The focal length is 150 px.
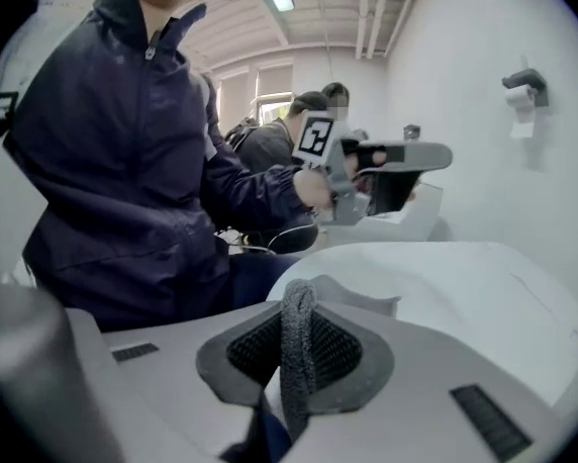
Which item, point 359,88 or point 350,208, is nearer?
point 350,208

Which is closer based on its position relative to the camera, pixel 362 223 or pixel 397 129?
pixel 362 223

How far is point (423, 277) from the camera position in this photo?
20.2cm

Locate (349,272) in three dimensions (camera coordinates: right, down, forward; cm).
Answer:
(10.0, 6.9, 24.1)

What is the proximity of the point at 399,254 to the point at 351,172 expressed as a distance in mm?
204

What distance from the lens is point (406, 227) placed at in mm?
697

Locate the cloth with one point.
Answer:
(296, 343)

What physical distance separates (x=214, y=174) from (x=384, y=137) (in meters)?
2.54

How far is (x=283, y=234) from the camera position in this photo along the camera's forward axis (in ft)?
2.18

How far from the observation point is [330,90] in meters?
0.80

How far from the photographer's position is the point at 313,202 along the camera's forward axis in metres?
0.23

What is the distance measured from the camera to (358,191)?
19.6 cm

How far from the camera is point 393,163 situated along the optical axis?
0.14m

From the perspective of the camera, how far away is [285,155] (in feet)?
2.16

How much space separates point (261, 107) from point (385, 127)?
223.9 centimetres

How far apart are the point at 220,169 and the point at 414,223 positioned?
90.6 cm

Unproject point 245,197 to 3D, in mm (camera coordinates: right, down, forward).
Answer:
(-84, -64, 281)

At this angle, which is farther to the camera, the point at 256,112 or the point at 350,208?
the point at 256,112
